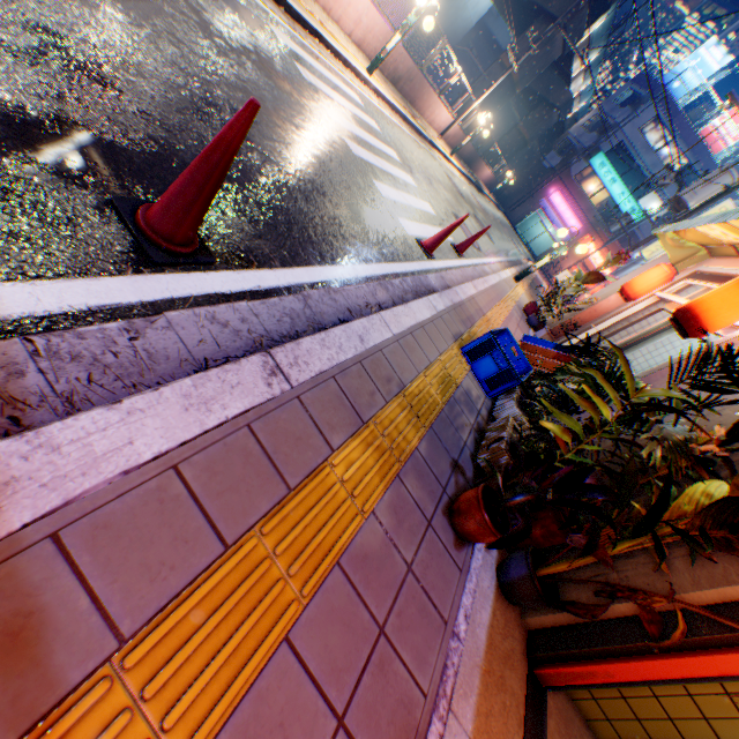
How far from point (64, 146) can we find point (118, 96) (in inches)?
30.2

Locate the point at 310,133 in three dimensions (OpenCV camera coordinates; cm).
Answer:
(-75, -299, 468)

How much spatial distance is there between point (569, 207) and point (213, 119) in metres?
44.2

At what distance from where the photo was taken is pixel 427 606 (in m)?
1.77

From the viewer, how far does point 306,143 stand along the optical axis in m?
4.39

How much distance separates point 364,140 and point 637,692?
7870mm

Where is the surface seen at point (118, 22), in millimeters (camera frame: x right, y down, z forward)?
(-1819, -2513, 2676)

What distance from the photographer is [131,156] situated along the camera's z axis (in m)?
2.09

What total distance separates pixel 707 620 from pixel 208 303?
2942 mm

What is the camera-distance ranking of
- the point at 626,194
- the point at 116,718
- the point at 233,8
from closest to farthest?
the point at 116,718, the point at 233,8, the point at 626,194

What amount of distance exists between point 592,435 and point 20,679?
2473 millimetres

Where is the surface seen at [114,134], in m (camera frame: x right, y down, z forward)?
(-1.44, -1.33, 2.09)

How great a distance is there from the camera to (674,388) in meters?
2.12

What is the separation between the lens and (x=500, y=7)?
22.5 meters

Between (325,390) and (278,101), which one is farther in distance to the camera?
(278,101)

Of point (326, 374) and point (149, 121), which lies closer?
point (326, 374)

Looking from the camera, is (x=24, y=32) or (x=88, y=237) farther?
(x=24, y=32)

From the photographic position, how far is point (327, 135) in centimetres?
520

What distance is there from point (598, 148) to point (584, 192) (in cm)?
384

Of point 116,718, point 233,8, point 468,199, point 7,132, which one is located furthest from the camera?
point 468,199

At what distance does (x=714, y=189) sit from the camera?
46.6ft

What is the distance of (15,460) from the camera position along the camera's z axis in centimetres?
94

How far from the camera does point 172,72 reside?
9.52 feet
